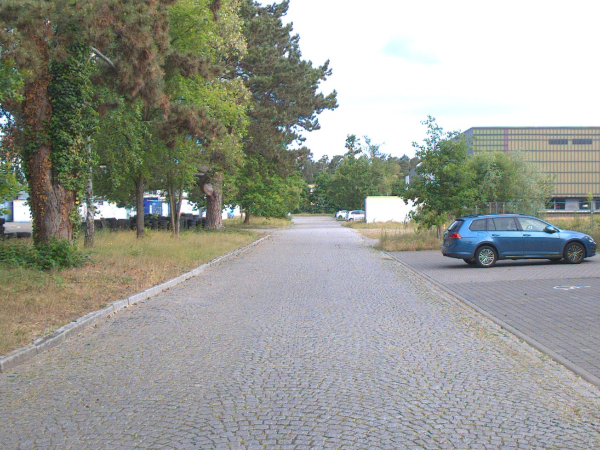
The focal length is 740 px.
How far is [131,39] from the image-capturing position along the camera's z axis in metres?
11.5

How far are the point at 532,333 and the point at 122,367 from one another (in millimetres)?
5635

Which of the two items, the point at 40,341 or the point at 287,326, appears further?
the point at 287,326

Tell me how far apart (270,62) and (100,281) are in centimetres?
2571

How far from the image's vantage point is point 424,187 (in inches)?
1287

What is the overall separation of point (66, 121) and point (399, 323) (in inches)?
356

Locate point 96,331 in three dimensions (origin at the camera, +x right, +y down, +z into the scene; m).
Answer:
(-2.85, 1.42, 10.53)

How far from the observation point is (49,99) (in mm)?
16004

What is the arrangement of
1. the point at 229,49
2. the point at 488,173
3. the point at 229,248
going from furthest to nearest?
the point at 488,173 → the point at 229,49 → the point at 229,248

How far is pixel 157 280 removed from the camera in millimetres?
16021

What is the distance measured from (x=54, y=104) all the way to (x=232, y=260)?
10.7 meters

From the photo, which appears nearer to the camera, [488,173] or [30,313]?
[30,313]

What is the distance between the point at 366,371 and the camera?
7244mm

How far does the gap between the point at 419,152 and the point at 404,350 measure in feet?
83.5

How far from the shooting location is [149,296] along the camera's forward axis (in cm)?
1429

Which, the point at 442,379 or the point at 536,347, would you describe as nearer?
the point at 442,379

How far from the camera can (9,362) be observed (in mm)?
8059

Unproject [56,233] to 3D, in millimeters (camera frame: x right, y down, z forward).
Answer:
(-5138, 177, 15906)

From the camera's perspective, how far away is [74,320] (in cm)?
1057

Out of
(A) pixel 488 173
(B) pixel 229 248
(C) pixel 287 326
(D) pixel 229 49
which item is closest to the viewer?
(C) pixel 287 326

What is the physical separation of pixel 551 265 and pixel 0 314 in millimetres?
15446

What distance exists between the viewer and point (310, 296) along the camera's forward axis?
13.9m

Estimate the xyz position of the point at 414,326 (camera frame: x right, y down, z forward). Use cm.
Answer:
(161, 135, 1037)
